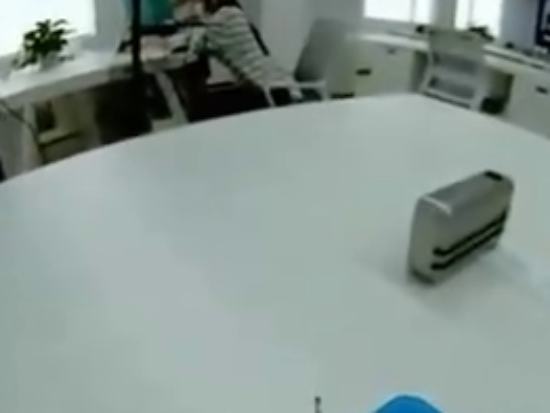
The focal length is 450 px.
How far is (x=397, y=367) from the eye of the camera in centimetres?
24.5

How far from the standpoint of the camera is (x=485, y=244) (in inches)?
13.68

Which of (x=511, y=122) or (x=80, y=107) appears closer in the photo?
(x=511, y=122)

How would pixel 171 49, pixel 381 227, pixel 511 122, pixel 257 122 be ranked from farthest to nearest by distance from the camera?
pixel 511 122 > pixel 171 49 > pixel 257 122 > pixel 381 227

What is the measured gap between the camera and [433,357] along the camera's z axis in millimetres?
251

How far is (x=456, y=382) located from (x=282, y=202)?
26.3cm

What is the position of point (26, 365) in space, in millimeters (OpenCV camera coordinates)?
(-168, 95, 248)

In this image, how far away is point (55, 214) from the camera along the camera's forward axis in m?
0.452

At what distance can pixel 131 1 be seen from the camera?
5.142 feet

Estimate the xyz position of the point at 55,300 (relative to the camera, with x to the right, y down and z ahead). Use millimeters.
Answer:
(-172, 64, 311)

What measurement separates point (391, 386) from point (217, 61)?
2290 millimetres

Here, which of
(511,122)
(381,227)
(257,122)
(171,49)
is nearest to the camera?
(381,227)

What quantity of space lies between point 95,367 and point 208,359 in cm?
7.4

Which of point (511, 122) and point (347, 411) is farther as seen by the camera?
point (511, 122)

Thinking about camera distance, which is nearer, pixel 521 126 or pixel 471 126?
pixel 471 126

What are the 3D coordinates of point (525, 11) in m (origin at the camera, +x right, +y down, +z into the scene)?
(3.594, -3.223, 5.537)

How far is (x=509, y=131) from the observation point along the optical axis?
795 mm

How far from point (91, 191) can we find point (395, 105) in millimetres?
631

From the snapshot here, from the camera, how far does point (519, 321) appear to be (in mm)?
280

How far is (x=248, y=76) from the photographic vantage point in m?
2.169

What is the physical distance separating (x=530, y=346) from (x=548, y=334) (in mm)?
26

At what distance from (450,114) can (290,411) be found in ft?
2.600

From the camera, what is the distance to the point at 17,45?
342.8 cm
